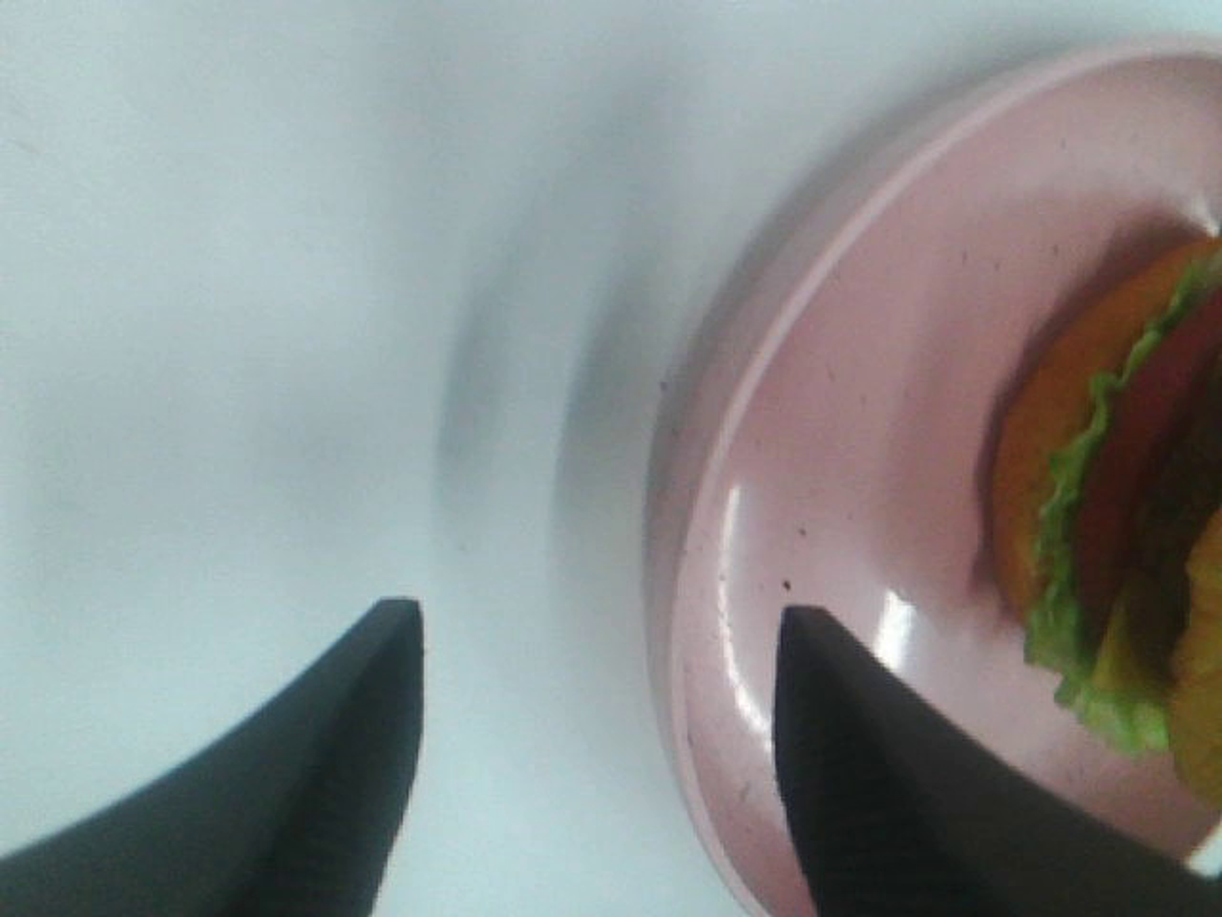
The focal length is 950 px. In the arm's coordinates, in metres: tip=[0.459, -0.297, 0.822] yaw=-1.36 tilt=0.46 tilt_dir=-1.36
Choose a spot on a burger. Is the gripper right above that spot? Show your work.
Burger: pixel (1129, 518)
Spot straight below the gripper: (454, 485)
Offset right in the picture ≈ 0.109 m
Offset up in the picture ≈ -0.004 m
Picture right, in the arm's axes = (cos(yaw), sin(yaw)) = (cos(-1.36), sin(-1.36)) = (0.209, -0.978)
Picture up, in the arm's axes = (-sin(yaw), cos(yaw)) = (0.978, 0.209)
Move = offset right * picture right + offset up * picture up = 0.109 * (0.209, -0.978) + (-0.004) * (0.978, 0.209) = (0.019, -0.107) m
Target = tip + move = (0.459, -0.297) + (0.019, -0.107) = (0.478, -0.404) m
Length of the move = sqrt(0.019^2 + (-0.107)^2) = 0.109 m
Lined up (within 0.02 m)? 0.109 >= 0.02, so no
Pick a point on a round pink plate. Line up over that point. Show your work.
Round pink plate: pixel (860, 402)
Spot straight below the gripper: (454, 485)
Offset right in the picture ≈ 0.083 m
Offset up in the picture ≈ 0.008 m
Picture right, in the arm's axes = (cos(yaw), sin(yaw)) = (cos(-1.36), sin(-1.36)) = (0.209, -0.978)
Picture up, in the arm's axes = (-sin(yaw), cos(yaw)) = (0.978, 0.209)
Move = offset right * picture right + offset up * picture up = 0.083 * (0.209, -0.978) + 0.008 * (0.978, 0.209) = (0.025, -0.080) m
Target = tip + move = (0.459, -0.297) + (0.025, -0.080) = (0.484, -0.377) m
Length of the move = sqrt(0.025^2 + (-0.080)^2) = 0.084 m
Lined up before the move (within 0.02 m)? 0.084 >= 0.02, so no
